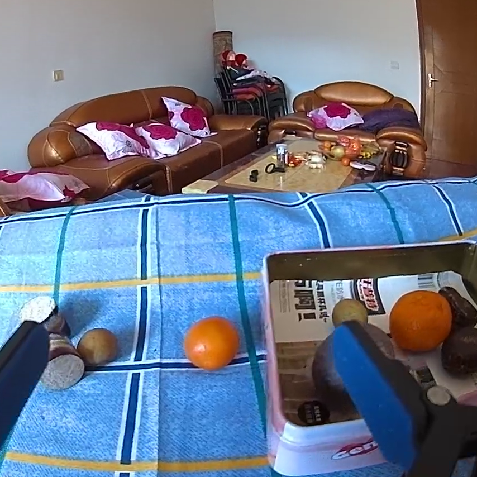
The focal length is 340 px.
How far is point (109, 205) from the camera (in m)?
0.327
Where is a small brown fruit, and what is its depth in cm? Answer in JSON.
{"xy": [98, 346], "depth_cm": 21.3}
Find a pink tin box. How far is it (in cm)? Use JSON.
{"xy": [366, 251], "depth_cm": 24.1}
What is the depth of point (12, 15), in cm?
190.6
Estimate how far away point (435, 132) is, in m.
3.148
